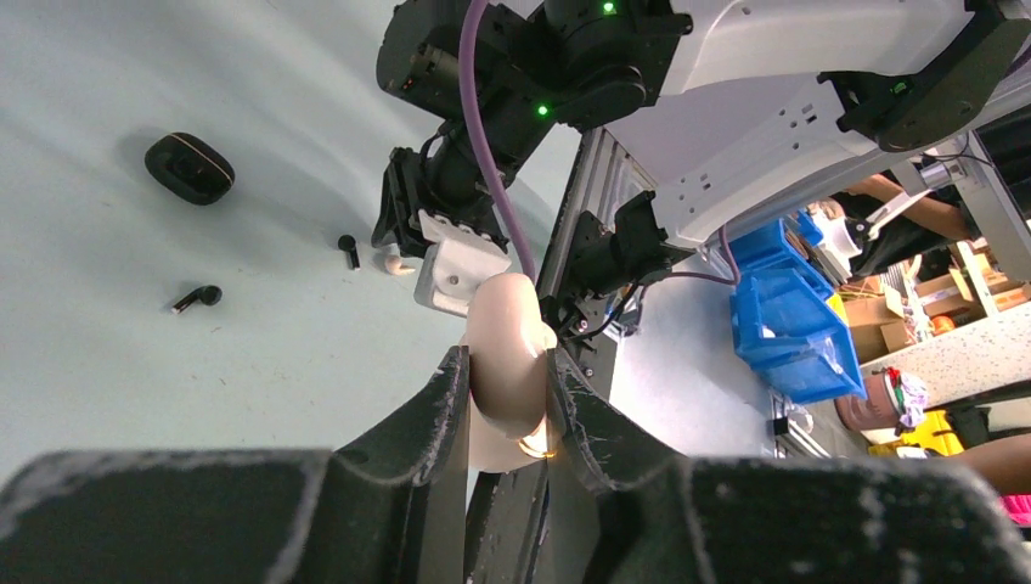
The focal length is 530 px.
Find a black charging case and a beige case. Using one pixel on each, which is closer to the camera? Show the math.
Black charging case: pixel (189, 167), depth ≈ 37.2 cm
Beige case: pixel (505, 316), depth ≈ 14.9 cm
Comparison: 14.9 < 37.2
Closer: beige case
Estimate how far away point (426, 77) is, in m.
0.29
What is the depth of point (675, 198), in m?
0.53
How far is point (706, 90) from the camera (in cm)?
76.4
